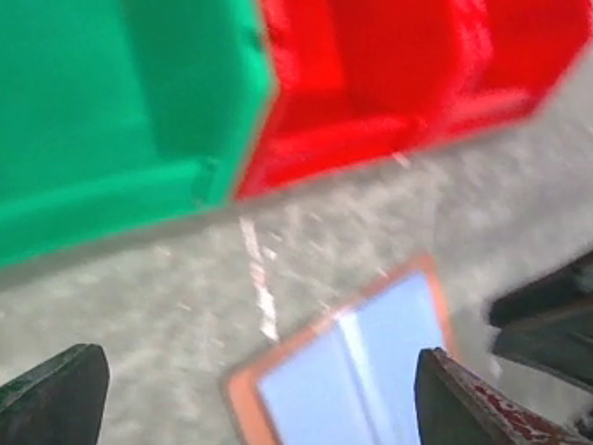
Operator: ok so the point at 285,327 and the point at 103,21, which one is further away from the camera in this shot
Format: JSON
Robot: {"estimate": "point at 285,327"}
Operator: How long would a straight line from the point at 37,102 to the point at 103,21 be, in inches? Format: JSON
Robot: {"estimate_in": 1.8}
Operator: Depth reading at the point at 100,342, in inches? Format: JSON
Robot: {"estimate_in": 11.2}
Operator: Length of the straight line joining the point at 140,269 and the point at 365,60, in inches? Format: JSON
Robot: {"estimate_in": 6.5}
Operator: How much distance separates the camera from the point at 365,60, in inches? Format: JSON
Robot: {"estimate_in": 14.5}
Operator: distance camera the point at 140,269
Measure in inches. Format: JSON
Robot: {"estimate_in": 11.7}
